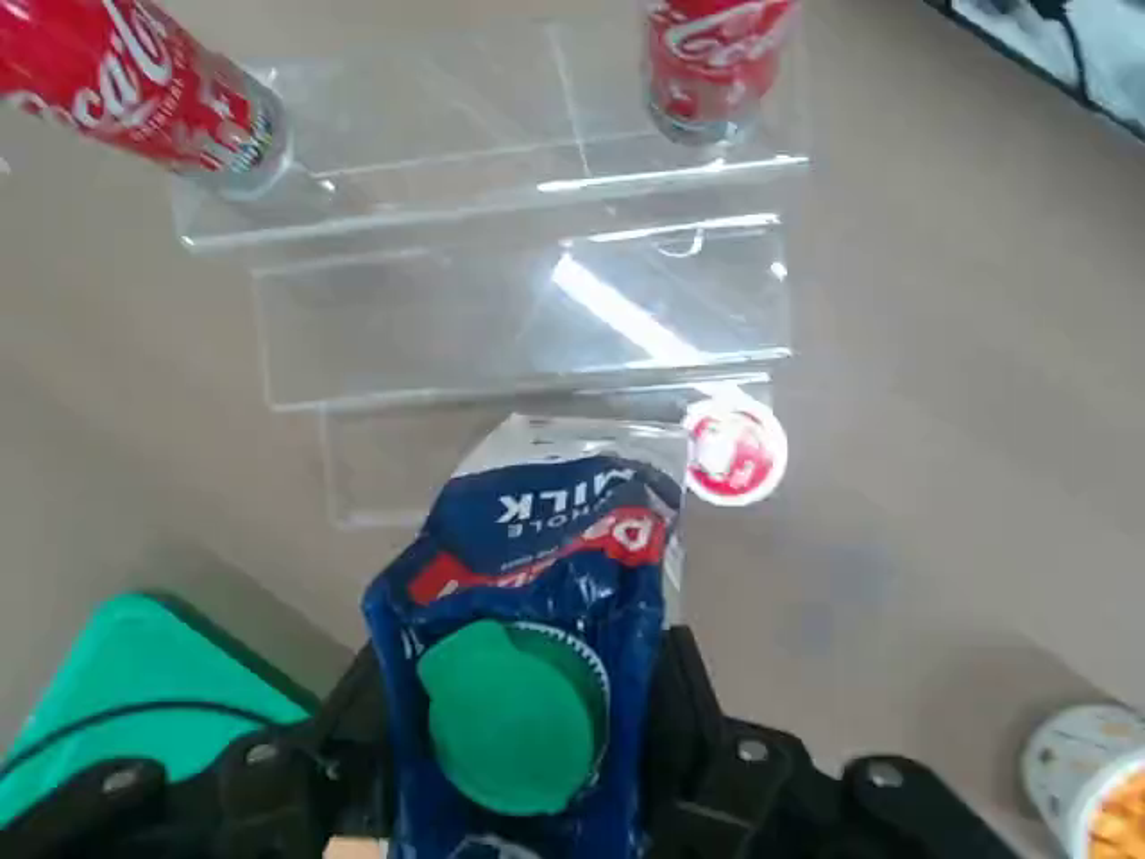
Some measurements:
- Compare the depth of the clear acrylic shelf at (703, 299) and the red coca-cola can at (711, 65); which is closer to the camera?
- the red coca-cola can
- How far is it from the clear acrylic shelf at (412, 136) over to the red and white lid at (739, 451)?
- approx. 21.1 centimeters
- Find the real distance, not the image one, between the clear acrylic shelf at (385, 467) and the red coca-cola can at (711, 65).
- approx. 34.4 centimeters
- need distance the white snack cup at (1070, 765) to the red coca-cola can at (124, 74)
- approx. 57.3 centimeters
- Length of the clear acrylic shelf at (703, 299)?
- approx. 35.4 centimeters
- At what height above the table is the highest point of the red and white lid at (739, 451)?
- approx. 11.1 centimeters
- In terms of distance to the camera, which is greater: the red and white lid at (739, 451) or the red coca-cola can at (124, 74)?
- the red and white lid
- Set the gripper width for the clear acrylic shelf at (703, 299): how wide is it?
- approx. 9.8 centimeters
